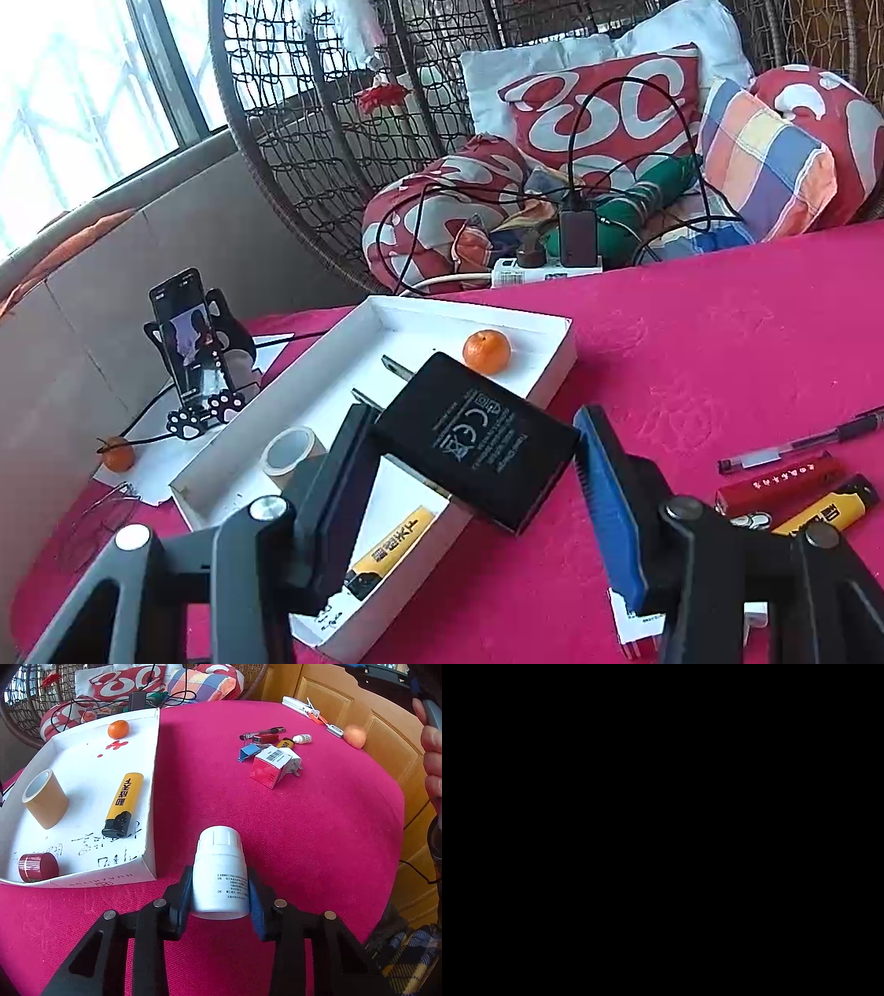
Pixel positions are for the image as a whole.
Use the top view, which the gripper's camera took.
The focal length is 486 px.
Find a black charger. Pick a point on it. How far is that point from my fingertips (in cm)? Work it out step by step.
Where the fingertips would meet: at (479, 420), depth ≈ 12.9 cm
Black charger: at (473, 449), depth ≈ 10.8 cm
Forward = object depth - fingertip depth = 10.8 - 12.9 = -2.1 cm
Right of the fingertips ≈ -0.2 cm
Down from the fingertips ≈ 0.1 cm
Straight-line distance = √(forward² + right² + down²) = √((-2.1)² + (-0.2)² + 0.1²) = 2.1 cm
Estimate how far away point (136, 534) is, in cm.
6.4
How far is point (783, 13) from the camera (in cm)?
62.1
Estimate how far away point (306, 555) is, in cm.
7.1
